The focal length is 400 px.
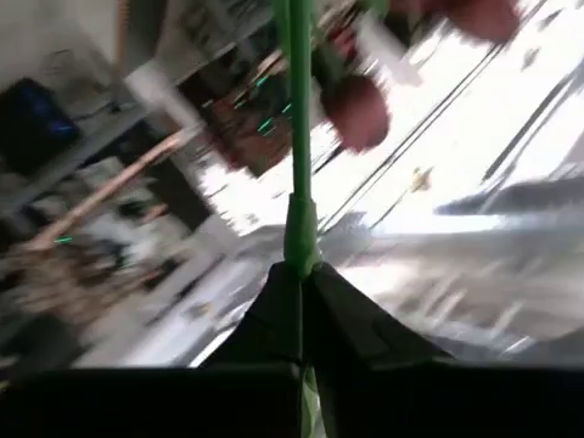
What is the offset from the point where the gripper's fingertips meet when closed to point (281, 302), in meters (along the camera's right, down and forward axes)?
(-0.002, -0.001, -0.032)

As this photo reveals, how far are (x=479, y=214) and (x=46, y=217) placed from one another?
319.0 centimetres

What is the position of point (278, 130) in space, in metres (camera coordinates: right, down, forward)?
(-0.149, -0.887, 3.948)

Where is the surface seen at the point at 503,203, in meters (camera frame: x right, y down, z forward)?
(1.575, -0.115, 3.094)

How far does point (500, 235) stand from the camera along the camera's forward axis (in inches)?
118.62

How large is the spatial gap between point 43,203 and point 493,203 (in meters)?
3.251

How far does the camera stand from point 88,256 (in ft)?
9.593

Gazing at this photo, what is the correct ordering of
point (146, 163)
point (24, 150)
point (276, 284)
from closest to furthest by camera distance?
point (276, 284) < point (24, 150) < point (146, 163)

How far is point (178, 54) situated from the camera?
149.92 inches

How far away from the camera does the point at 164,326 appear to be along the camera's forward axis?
12.022ft

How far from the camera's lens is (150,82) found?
3917mm

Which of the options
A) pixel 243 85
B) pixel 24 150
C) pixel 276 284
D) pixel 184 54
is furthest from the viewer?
pixel 184 54

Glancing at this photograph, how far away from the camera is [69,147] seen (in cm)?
222.7

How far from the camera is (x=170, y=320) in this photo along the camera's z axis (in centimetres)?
369.5

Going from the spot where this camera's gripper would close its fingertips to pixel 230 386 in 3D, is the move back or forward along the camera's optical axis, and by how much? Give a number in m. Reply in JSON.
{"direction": "back", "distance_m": 0.076}

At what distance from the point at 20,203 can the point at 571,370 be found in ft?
9.051

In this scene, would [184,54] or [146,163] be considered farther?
[184,54]

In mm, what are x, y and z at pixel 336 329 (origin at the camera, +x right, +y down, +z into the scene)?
(8, 20, 72)

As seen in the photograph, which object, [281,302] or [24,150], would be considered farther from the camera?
[24,150]

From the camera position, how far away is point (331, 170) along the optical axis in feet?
14.153

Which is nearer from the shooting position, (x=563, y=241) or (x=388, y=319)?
(x=388, y=319)

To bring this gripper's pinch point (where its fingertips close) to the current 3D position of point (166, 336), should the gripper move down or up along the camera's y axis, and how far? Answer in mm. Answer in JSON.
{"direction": "down", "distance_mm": 1104}

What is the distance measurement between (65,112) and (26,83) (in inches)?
10.05

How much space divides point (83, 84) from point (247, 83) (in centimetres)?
126.3

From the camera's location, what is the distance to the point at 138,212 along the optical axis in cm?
313.9

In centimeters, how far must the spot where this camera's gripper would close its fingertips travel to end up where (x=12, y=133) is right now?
259.2

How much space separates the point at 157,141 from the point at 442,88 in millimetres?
3068
